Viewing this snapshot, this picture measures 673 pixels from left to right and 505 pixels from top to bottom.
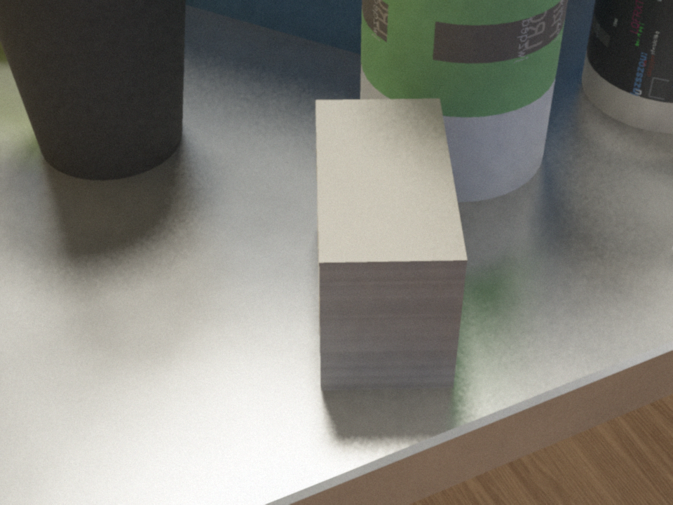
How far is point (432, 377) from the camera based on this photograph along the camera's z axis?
1.165 feet

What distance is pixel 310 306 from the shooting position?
0.387 m

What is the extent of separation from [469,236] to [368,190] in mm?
81

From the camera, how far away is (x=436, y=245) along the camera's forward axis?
0.326 m

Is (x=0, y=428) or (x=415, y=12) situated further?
(x=415, y=12)

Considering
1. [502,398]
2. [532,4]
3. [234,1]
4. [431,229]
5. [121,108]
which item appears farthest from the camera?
[234,1]

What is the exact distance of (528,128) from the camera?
0.418 metres

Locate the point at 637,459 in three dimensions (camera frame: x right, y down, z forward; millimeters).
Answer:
(411, 282, 1504)

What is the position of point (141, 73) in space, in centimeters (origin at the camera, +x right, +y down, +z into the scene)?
(-7.2, -6.6, 40.9)

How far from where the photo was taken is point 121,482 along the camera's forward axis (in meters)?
0.331

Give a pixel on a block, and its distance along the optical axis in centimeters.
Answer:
(387, 245), 32.6 centimeters

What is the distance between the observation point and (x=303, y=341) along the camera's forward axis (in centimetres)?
37.4

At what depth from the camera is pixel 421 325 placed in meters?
0.339

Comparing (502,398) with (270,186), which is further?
(270,186)

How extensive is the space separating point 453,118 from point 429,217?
79mm

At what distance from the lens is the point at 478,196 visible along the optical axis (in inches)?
16.90

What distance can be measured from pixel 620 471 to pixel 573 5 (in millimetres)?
1066

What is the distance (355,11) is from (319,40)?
1.09 inches
